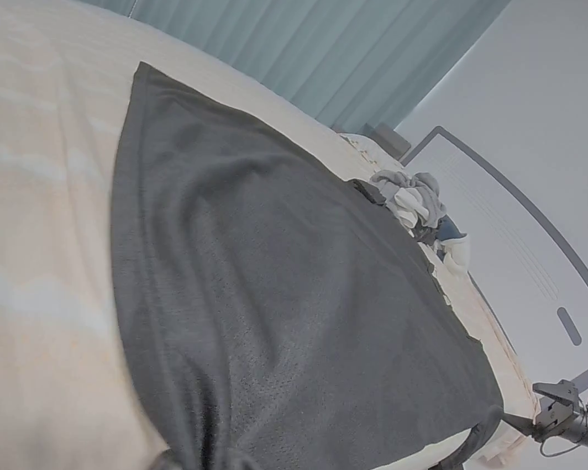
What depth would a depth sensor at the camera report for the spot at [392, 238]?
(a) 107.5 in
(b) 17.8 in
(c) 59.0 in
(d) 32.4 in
(b) 17.8 in
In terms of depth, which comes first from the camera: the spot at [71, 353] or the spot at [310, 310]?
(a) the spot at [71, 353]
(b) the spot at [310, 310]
(a) the spot at [71, 353]
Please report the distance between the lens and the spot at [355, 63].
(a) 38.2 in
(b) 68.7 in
(b) 68.7 in
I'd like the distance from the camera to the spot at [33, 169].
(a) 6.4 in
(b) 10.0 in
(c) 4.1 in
(c) 4.1 in
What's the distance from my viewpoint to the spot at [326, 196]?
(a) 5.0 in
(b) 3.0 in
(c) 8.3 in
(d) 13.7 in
(d) 13.7 in
